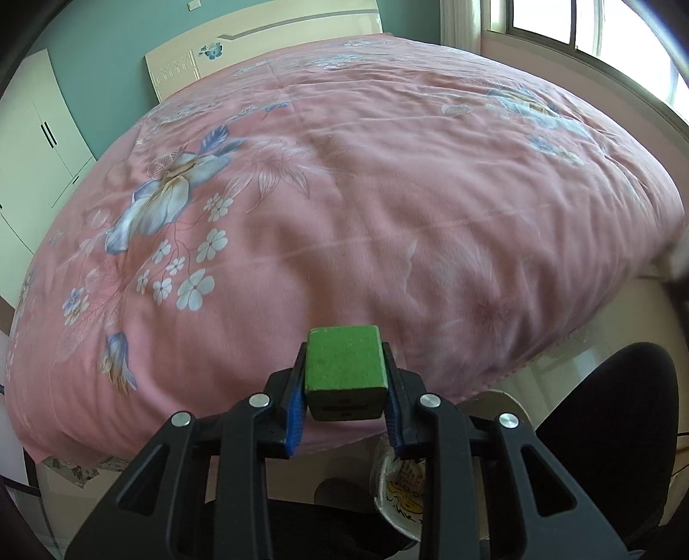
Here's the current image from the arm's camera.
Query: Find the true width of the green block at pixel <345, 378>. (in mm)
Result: 28 mm
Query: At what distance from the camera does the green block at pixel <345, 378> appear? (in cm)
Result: 8.7 cm
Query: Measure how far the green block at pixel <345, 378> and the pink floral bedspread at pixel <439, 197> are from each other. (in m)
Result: 0.144 m
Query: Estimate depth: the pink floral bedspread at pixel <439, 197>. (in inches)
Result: 6.8 in
